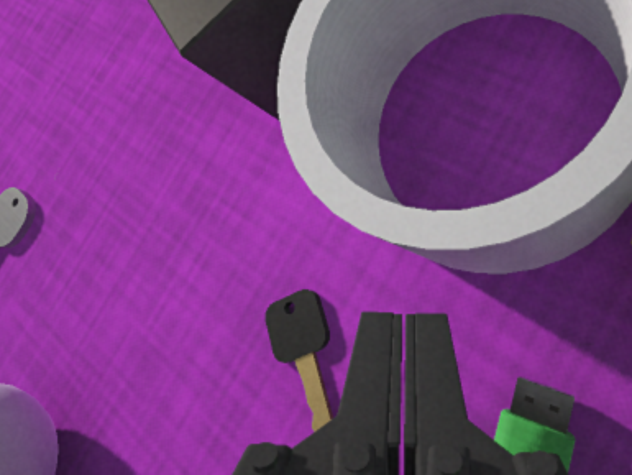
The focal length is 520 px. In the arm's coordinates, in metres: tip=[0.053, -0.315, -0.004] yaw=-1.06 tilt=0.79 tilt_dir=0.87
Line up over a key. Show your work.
Key: at (302, 345)
Where the gripper would land if it went straight down: (437, 336)
Gap right in the image ≈ -0.042 m
Gap up in the image ≈ -0.004 m
Image right, in the arm's axes = (cos(yaw), sin(yaw)) = (cos(-1.06), sin(-1.06)) = (0.489, -0.872)
Image up, in the arm's axes = (-sin(yaw), cos(yaw)) = (0.872, 0.489)
Move = gap right × image right + gap up × image up = -0.042 × (0.489, -0.872) + (-0.004) × (0.872, 0.489) = (-0.024, 0.035) m
New position = tip + move = (0.053, -0.315) + (-0.024, 0.035) = (0.029, -0.280) m
Length of the move = √((-0.024)² + 0.035²) = 0.042 m
Lined up before moving (within 0.02 m)? 0.042 ≥ 0.02, so no
